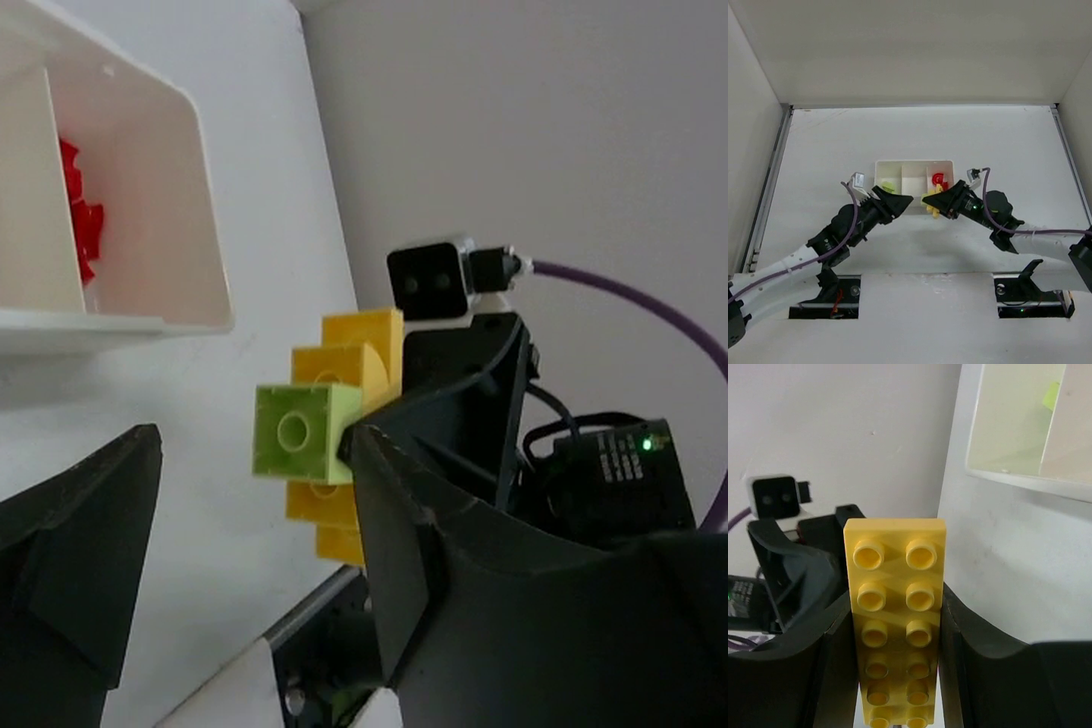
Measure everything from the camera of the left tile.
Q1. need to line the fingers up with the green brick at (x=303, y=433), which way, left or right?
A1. The answer is right.

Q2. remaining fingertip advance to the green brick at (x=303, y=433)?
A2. Approximately 2.4 cm.

